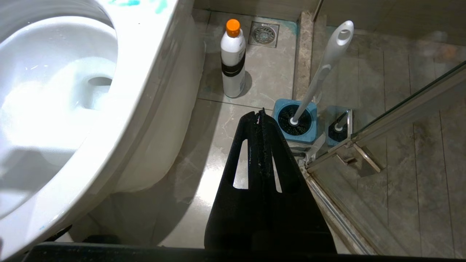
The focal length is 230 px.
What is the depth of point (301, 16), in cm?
82.5
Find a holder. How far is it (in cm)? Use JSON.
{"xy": [295, 121], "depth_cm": 56.2}
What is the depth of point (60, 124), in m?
0.468
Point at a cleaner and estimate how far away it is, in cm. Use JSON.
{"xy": [233, 60], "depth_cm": 57.2}
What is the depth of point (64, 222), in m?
0.279
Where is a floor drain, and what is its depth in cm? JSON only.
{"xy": [264, 34], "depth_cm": 84.2}
